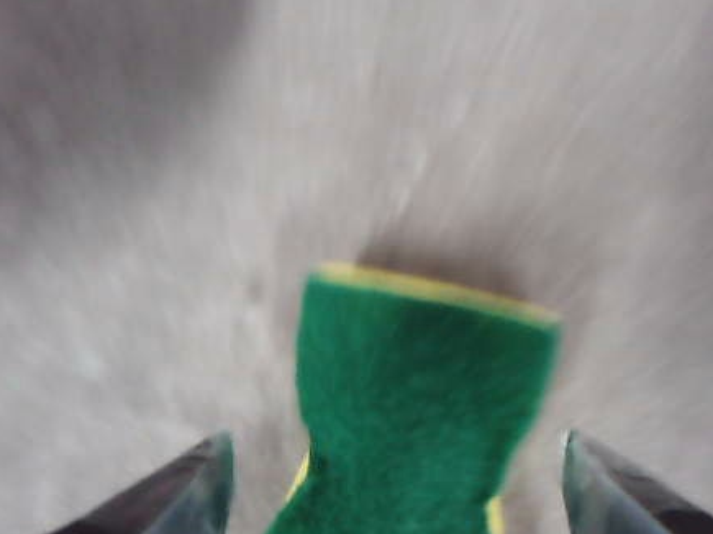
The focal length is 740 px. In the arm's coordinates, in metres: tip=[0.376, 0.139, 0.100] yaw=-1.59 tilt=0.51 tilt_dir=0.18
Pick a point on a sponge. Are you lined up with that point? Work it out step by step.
Sponge: pixel (422, 375)
Going straight down, the gripper lands at: (419, 439)
Error right in the picture ~ 0.001 m
Error up in the picture ~ 0.016 m
Picture right, in the arm's axes = (cos(yaw), sin(yaw)) = (cos(-1.59), sin(-1.59)) = (-0.019, -1.000)
Picture up, in the arm's axes = (-sin(yaw), cos(yaw)) = (1.000, -0.019)
Move = error right * picture right + error up * picture up = 0.001 * (-0.019, -1.000) + 0.016 * (1.000, -0.019) = (0.016, -0.001) m
New position = tip + move = (0.376, 0.139) + (0.016, -0.001) = (0.392, 0.138) m
Length of the move = sqrt(0.016**2 + (-0.001)**2) = 0.016 m
Lined up (within 0.02 m)? 0.016 < 0.02, so yes
